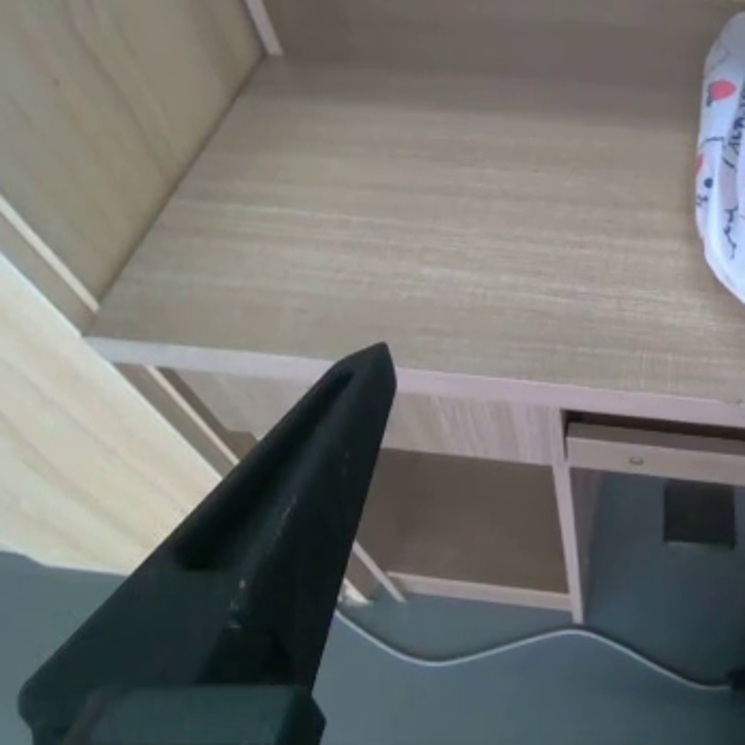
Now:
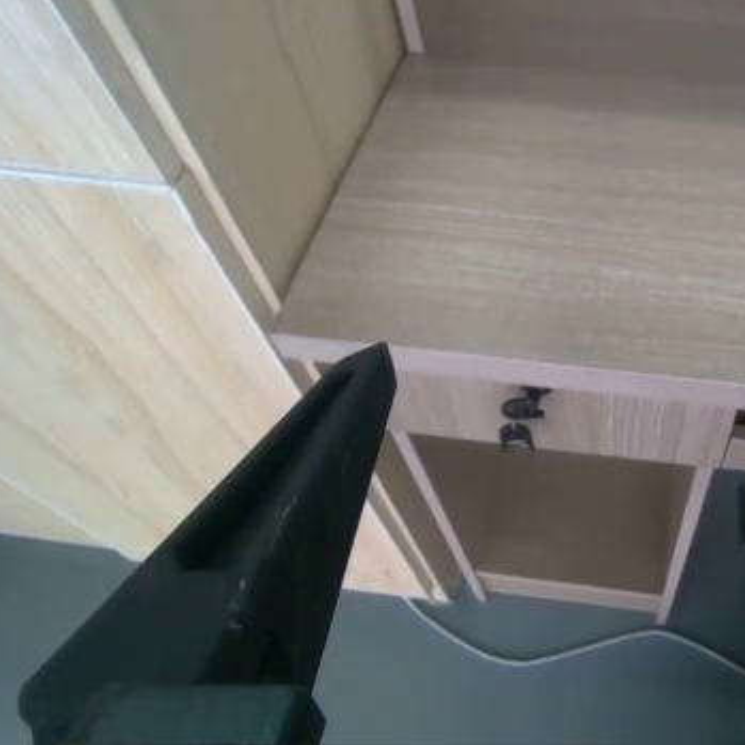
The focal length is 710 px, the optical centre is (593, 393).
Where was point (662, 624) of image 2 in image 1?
[579, 623]
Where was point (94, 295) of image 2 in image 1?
out of view
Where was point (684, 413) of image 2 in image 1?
[510, 412]
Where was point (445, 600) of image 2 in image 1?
[363, 601]
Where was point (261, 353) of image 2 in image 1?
[89, 356]
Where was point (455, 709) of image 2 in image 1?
[370, 710]
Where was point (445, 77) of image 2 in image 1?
[300, 80]
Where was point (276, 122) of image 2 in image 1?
[82, 126]
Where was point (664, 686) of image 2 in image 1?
[580, 685]
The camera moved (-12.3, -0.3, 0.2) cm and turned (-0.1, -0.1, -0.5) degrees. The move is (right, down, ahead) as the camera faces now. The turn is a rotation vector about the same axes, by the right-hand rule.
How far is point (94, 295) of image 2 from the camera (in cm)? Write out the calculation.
Match in image 1: out of view, so can't triangulate
Estimated depth ≈ 46.8 cm
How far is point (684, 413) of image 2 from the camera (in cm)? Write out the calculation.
Match in image 1: (510, 412)
Lens distortion: small
With the camera's turn undone = (510, 412) rotated by (0.1, 0.1, 0.5) degrees = (511, 410)
Parallax in x = 511 - 684 = -173 px
Pixels from centre = 511 - 593 = -82 px
Depth = (focal length * move right - pixels from centre * move ahead) / parallax = (710 * (-12.3) - (-82) * 0.2) / (-173) = (-8733 - (-16.4)) / (-173) = -8716.6 / (-173) = 50.4 cm
